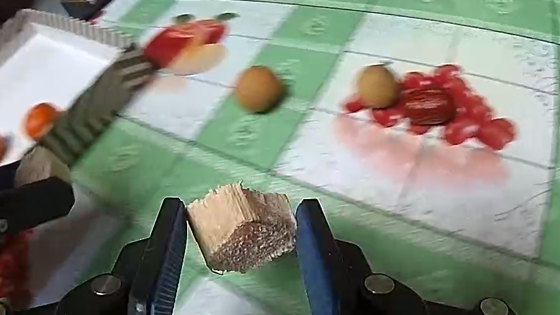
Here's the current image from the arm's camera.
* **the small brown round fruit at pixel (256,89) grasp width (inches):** 1.0
